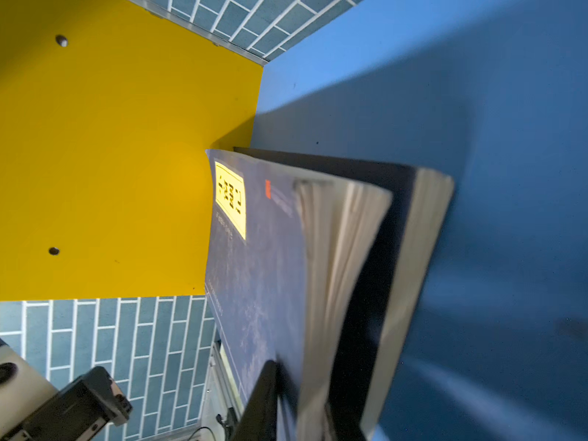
> As seen in the photo, which lies farther from the camera: the point at [505, 266] or the point at [350, 45]?
the point at [350, 45]
> If I drew a straight line from the point at [64, 392] to the point at [494, 132], how long would it be?
38.7 cm
> Less than 40 cm from the camera: is that where the point at [212, 229] is? True or false?
true
> does the point at [494, 132] sit further than 15 cm away from the lens
True or false?
false
> How far is the point at [266, 419] from me, looking through this camera?
6.4 cm
